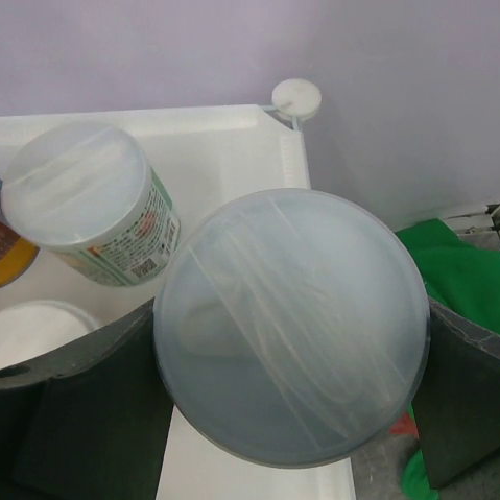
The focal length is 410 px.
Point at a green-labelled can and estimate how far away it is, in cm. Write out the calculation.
Position in the image: (90, 204)
Edge pixels: (60, 258), (136, 141)
Apparent span = √((136 − 60)² + (258 − 141)²) = 140 px
Real span ≈ 6.6 cm
Distance from the camera = focal length × real span ÷ apparent span = 410 × 6.6 ÷ 140 = 19.3 cm
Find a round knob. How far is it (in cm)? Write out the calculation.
Position in the image: (295, 96)
Edge pixels: (271, 97), (320, 100)
Apparent span = √((320 − 271)² + (100 − 97)²) = 49 px
Real span ≈ 3.5 cm
Distance from the camera = focal length × real span ÷ apparent span = 410 × 3.5 ÷ 49 = 29.3 cm
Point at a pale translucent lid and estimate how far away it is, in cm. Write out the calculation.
Position in the image: (292, 325)
Edge pixels: (291, 189), (291, 467)
Apparent span = 467 − 189 = 278 px
Real span ≈ 7.5 cm
Distance from the camera = focal length × real span ÷ apparent span = 410 × 7.5 ÷ 278 = 11.1 cm
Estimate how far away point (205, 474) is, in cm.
19.2
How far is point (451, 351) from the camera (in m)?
0.096
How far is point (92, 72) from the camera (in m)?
0.295
